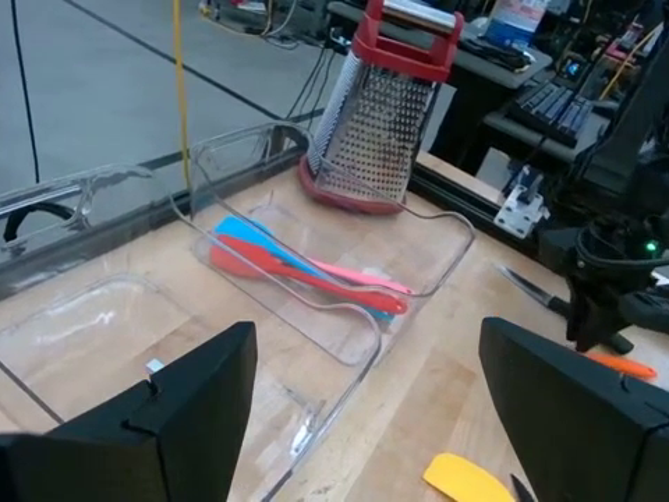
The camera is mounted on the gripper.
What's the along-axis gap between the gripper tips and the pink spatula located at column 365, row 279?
About 36.1 centimetres.
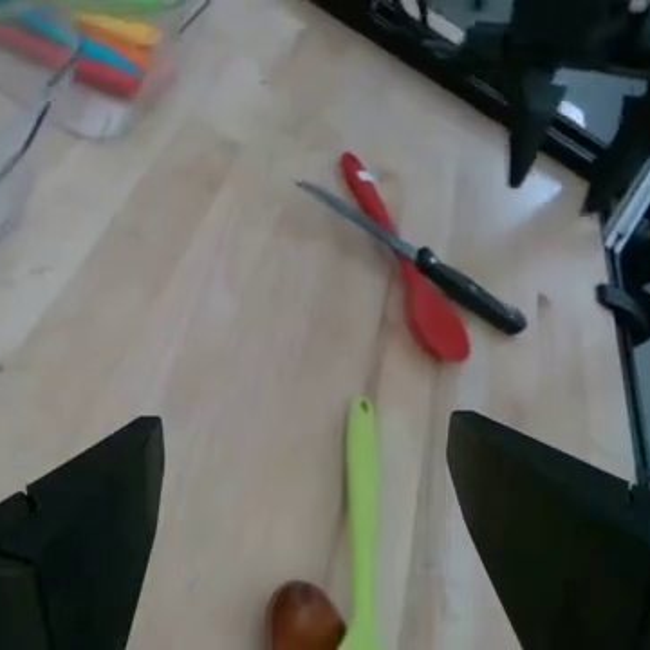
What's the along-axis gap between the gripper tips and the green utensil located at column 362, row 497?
About 16.5 centimetres.
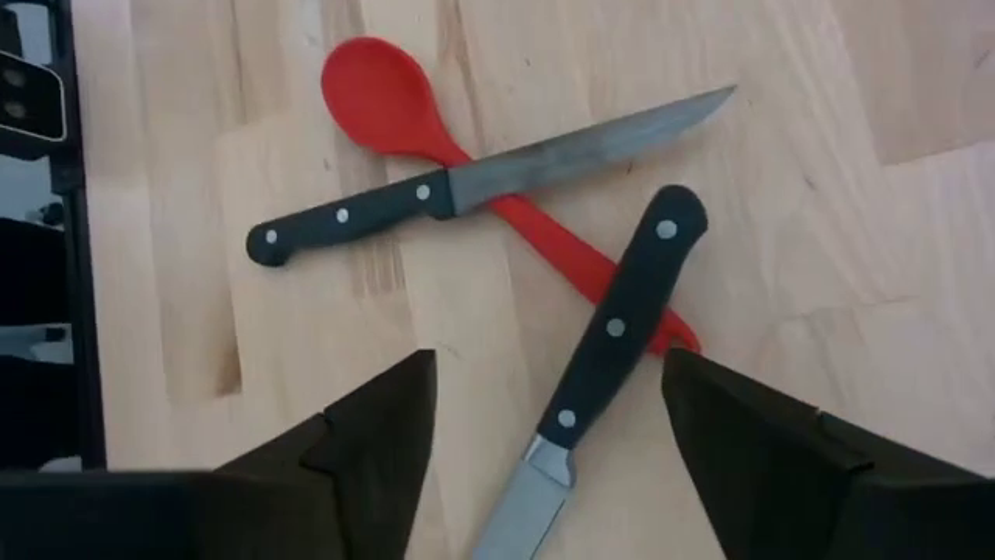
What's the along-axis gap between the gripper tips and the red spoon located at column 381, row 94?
About 14.1 centimetres.
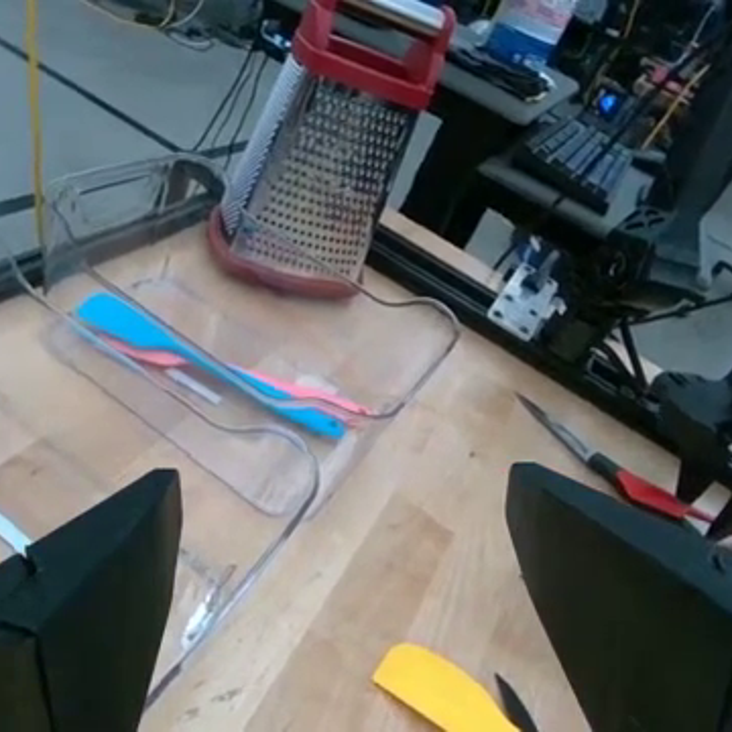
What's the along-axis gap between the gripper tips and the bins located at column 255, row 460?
About 29.1 centimetres.
